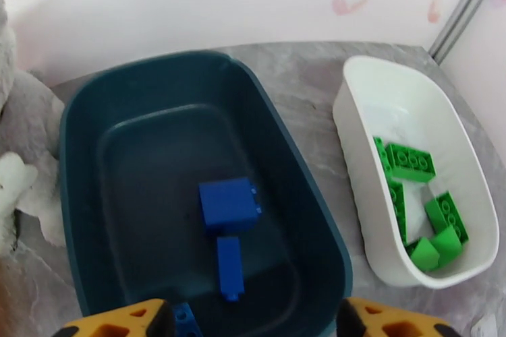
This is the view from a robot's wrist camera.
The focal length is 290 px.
Q1. Should the gripper move up or down in the image if it needs to get away from the white tray at (387, 100)?
A1. down

Q2. On the image's horizontal axis, does the blue brick at (228, 247) fall left or right of the plush dog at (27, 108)?
A2. right

Q3. Horizontal direction for moving the white tray at (387, 100) to the plush dog? (left/right)
A3. left

Q4. If someone dragged the dark teal tray at (159, 126) to the plush dog, would that drag bring the object closer to the camera or farther from it?
A4. closer

Q5. Which is it for the plush dog to reach the white tray at (387, 100): farther from the camera, or closer to it?
A5. farther

Q6. Down or up in the picture: which way must the plush dog go to end up at the blue brick at (228, 247)?
A6. down

